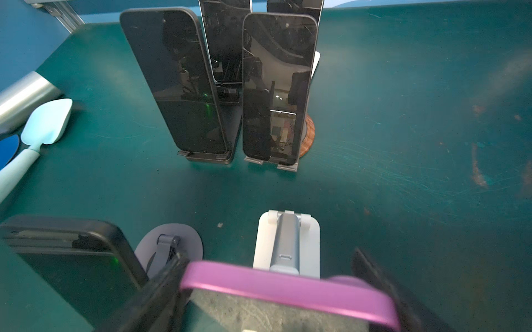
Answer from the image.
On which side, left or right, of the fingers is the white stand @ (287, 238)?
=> Right.
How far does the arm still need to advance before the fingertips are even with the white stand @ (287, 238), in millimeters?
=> About 51 millimeters, forward only.
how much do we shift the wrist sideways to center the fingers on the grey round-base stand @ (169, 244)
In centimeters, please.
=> Just about 10.4 centimeters to the left.
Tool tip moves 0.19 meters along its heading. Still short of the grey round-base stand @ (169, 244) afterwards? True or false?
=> false
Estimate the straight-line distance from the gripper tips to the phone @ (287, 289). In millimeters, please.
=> 43 millimeters, roughly.
